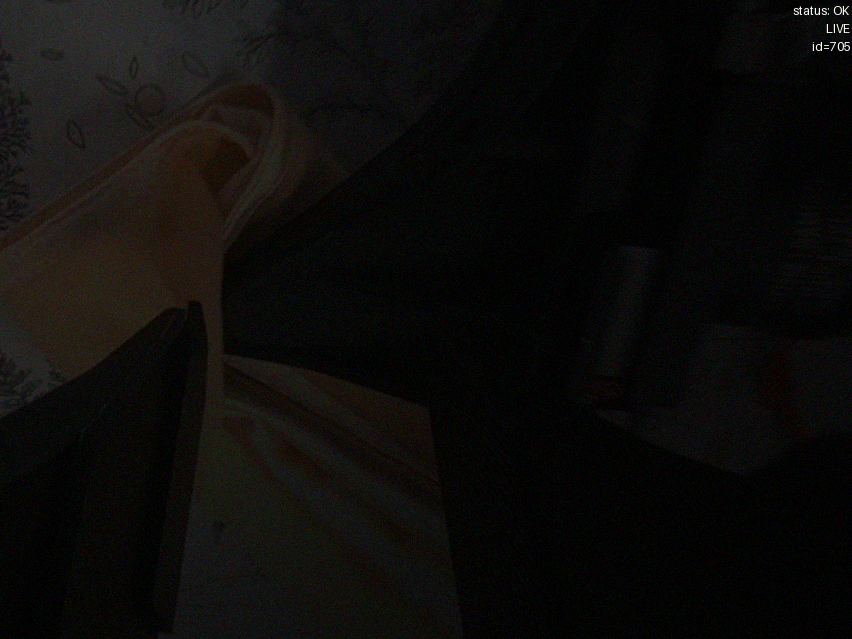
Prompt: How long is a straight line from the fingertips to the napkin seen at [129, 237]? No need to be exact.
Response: about 5 cm

